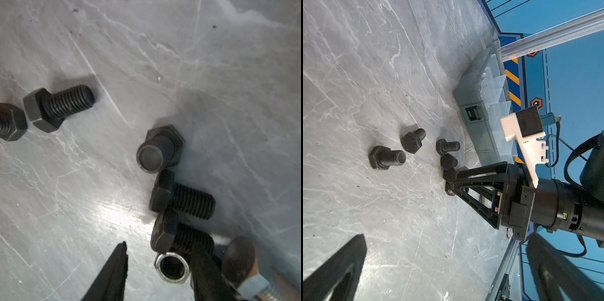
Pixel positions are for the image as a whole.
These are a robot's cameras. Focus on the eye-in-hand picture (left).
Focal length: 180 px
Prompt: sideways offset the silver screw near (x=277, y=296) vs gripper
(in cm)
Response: 5.8 cm to the right

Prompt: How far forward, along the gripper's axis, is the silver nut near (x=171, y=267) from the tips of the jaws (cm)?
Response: 0.5 cm

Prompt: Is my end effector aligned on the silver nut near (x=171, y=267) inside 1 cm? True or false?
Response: false

